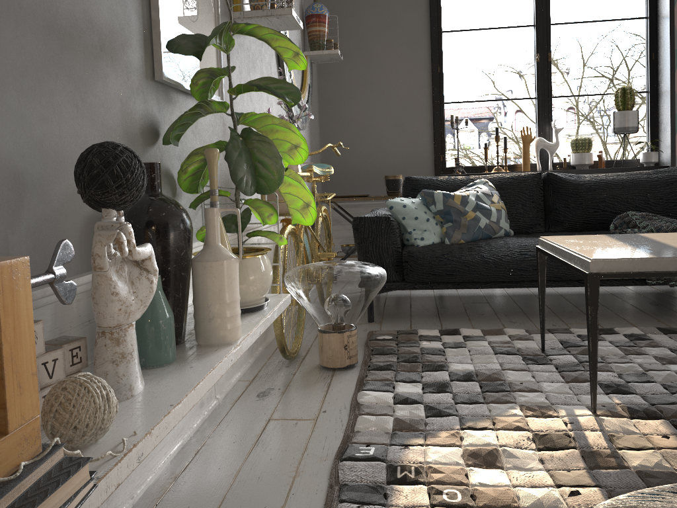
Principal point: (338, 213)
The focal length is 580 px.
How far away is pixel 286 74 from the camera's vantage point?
3.45 m

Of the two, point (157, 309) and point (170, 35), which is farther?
point (170, 35)

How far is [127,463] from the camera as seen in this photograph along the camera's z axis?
0.86m

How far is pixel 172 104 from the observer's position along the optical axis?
1836mm

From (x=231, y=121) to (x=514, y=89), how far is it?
1355 inches

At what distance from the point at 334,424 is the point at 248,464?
13.6 inches

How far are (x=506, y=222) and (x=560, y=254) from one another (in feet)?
4.31

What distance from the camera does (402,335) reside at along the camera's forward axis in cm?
282

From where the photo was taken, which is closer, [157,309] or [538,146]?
[157,309]

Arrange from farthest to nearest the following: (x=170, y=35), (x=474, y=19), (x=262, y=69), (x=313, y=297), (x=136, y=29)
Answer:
(x=474, y=19), (x=262, y=69), (x=313, y=297), (x=170, y=35), (x=136, y=29)

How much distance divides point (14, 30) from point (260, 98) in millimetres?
1876

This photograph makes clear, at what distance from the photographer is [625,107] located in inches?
178

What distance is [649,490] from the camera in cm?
80

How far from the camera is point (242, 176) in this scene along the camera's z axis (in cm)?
165

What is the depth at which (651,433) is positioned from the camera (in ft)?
5.54

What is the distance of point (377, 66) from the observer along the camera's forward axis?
4744 millimetres

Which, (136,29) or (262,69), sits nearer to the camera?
(136,29)

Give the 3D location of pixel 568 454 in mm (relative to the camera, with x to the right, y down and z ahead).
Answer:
(621, 647, 1577)

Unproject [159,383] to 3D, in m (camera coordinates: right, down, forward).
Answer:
(-0.36, 0.34, 1.16)

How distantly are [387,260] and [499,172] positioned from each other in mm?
1916

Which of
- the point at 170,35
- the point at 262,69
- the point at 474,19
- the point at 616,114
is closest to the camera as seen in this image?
the point at 170,35

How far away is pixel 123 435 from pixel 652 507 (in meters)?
0.76

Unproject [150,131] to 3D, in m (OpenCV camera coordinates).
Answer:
(-0.54, -0.23, 1.67)
